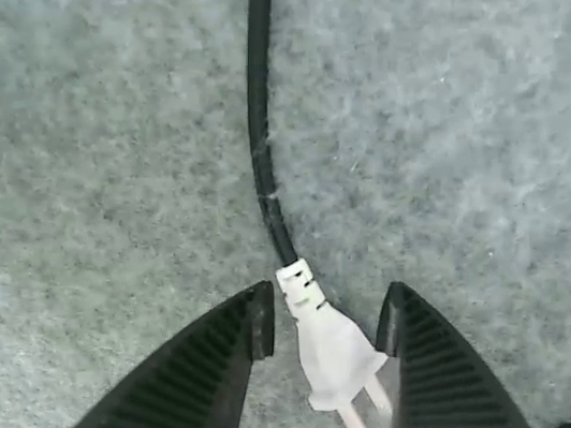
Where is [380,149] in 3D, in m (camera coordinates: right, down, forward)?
(0.025, -0.017, 0.126)

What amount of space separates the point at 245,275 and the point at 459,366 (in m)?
0.069

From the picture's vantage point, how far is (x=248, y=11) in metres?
0.114

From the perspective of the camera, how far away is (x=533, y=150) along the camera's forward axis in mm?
124

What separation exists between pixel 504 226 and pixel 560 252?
19 mm

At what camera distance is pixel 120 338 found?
160mm

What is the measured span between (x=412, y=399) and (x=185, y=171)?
81 mm

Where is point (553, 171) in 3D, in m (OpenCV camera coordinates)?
(0.069, -0.011, 0.126)

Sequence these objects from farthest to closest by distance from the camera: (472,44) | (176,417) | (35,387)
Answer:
(35,387), (472,44), (176,417)

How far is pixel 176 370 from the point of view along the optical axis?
0.313 ft

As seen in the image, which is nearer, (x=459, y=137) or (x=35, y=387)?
(x=459, y=137)

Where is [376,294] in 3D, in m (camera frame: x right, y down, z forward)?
(0.027, 0.024, 0.146)

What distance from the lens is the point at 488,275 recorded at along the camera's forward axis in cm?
14.1

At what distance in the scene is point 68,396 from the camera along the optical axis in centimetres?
17.4

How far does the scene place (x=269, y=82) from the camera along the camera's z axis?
12.0cm

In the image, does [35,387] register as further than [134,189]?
Yes

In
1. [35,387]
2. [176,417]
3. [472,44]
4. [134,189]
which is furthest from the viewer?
[35,387]

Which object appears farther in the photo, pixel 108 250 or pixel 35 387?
pixel 35 387

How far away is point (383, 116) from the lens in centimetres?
12.2

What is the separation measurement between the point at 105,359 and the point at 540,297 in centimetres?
13.9

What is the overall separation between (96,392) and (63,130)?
3.71 inches

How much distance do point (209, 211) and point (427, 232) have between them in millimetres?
61

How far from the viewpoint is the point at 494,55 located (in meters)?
0.114
